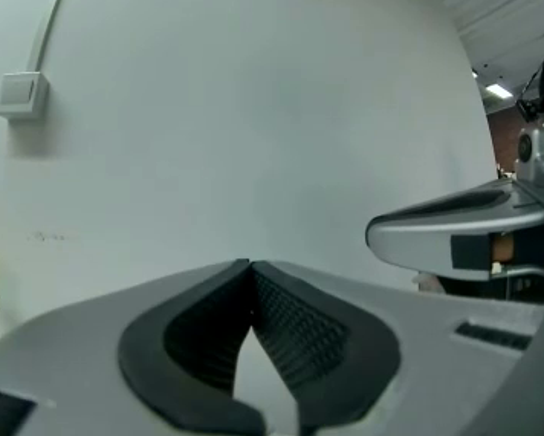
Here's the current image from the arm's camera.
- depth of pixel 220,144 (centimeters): 44.2
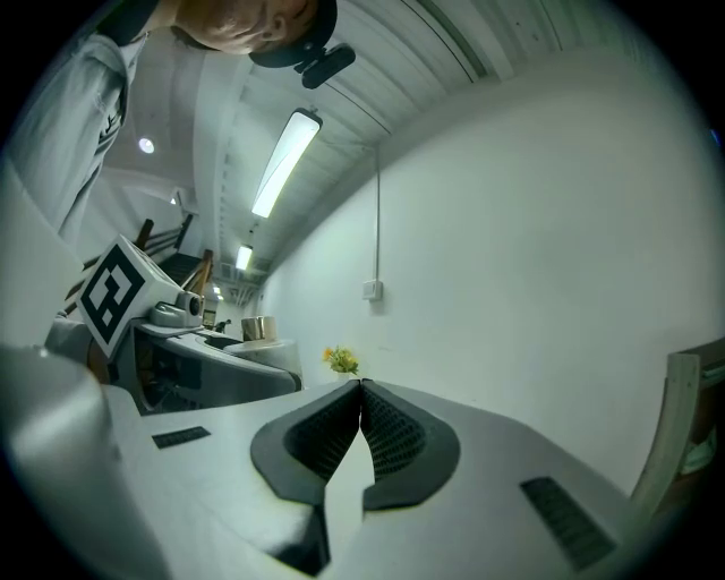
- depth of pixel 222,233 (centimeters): 235.8
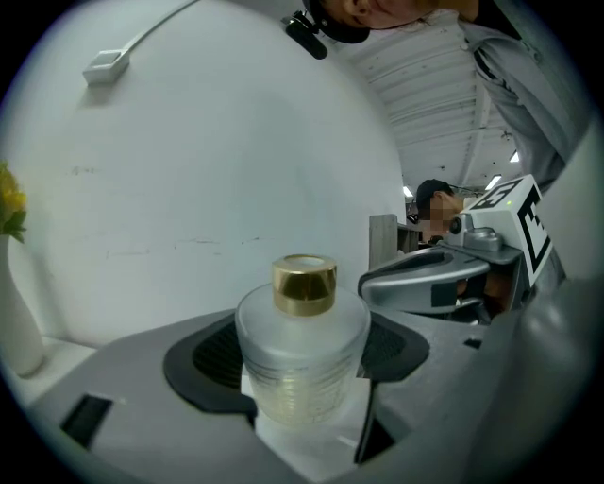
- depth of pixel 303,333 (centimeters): 7.2
